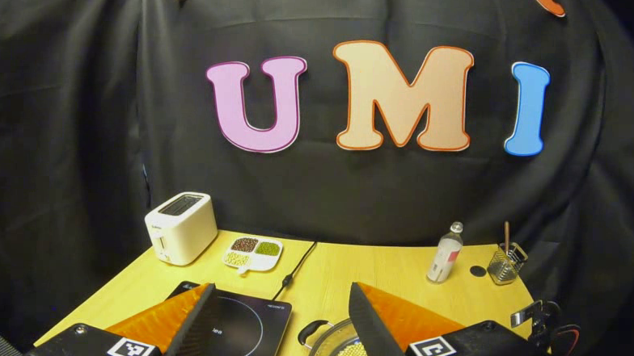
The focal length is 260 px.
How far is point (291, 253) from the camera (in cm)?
70.6
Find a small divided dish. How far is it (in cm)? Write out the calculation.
Position in the image: (251, 255)
Opposite edges: (223, 255), (280, 255)
Span in pixels = 280 - 223 = 57 px
Real span ~ 15.9 cm
Distance from the camera = focal length * real span / span in pixels = 260 * 15.9 / 57 = 72.5 cm
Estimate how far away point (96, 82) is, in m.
0.646
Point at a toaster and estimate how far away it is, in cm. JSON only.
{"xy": [179, 223], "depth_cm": 60.1}
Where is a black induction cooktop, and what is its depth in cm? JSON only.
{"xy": [255, 317], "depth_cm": 42.3}
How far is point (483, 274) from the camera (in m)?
0.483
